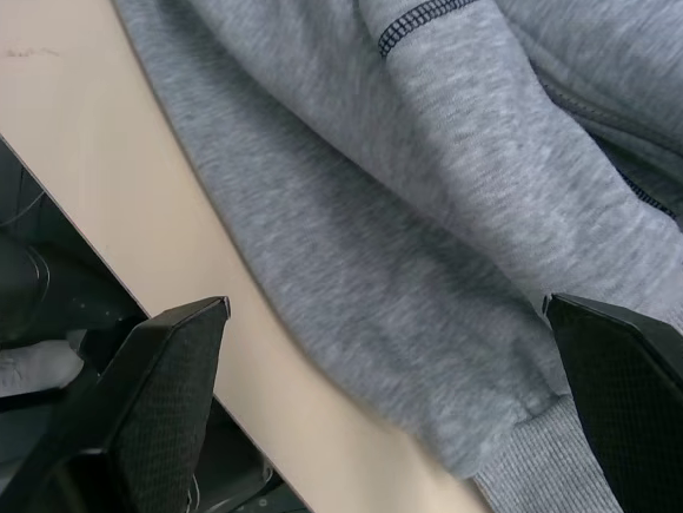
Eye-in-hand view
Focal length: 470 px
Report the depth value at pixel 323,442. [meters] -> Roughly 0.180 meters.
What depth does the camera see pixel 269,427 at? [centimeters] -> Looks like 18.2 centimeters.
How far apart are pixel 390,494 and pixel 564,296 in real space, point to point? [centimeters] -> 11.2 centimeters
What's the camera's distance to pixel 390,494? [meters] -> Around 0.172 meters.
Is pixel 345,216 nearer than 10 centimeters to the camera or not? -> No
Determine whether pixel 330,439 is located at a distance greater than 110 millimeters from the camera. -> Yes
